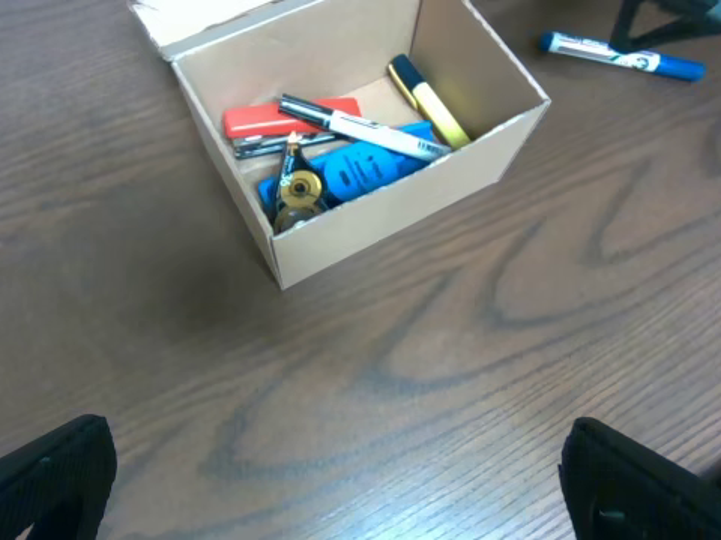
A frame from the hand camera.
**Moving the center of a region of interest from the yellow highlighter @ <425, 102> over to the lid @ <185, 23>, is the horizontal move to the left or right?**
left

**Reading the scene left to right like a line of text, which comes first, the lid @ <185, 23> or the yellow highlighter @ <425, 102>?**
the lid

